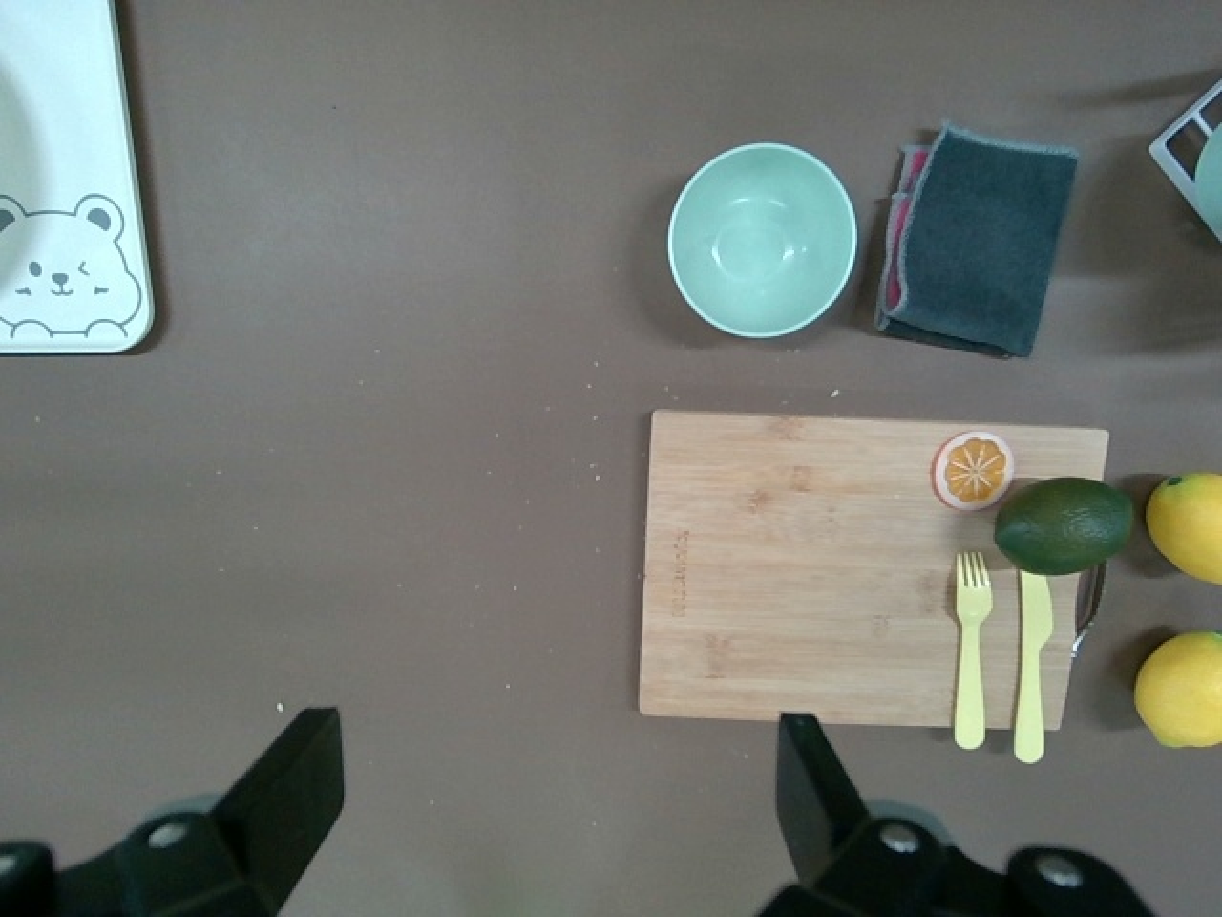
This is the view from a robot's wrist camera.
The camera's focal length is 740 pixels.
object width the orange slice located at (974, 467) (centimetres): 5.6
